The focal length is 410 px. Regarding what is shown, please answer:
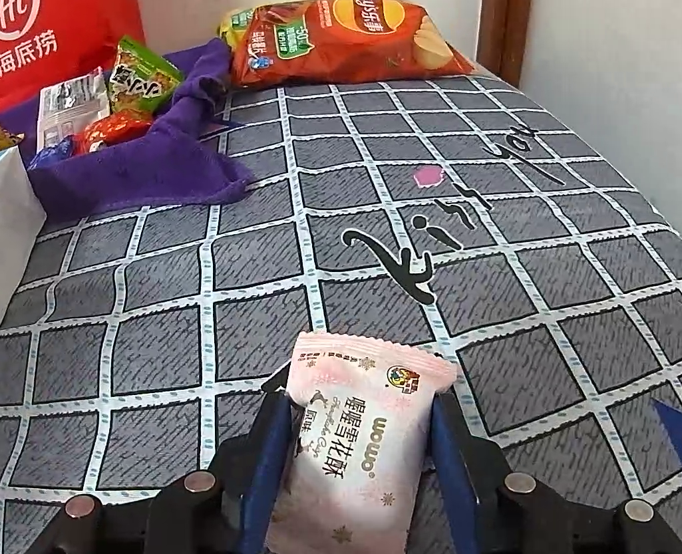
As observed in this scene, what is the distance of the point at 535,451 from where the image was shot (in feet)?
0.346

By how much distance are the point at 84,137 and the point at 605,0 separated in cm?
50.0

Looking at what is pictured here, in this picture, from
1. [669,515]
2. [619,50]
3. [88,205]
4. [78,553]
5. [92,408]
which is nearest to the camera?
[78,553]

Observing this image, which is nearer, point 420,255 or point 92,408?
point 92,408

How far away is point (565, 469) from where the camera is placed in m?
0.100

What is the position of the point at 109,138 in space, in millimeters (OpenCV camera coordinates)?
(-156, -95, 234)

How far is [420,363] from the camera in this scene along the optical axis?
0.383ft

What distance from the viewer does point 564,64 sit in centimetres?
39.9

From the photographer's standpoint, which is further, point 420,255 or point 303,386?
point 420,255

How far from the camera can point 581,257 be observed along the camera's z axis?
0.537ft

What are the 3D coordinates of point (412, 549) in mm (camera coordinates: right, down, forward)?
(18, 71, 89)

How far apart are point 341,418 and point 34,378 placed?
0.432 feet

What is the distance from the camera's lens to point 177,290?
161 mm

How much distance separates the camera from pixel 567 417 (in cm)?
11.2

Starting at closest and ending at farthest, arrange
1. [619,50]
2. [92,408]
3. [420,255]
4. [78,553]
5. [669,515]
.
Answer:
[78,553], [669,515], [92,408], [420,255], [619,50]

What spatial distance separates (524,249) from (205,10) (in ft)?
1.597

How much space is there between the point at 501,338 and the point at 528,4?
521 millimetres

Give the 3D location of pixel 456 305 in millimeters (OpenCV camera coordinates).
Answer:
(43, 10, 148)

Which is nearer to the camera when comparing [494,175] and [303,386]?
[303,386]

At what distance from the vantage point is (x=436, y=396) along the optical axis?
11.0cm

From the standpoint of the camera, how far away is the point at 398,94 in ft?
0.979

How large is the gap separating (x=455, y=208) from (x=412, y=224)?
0.026 metres

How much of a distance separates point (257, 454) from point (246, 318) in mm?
69
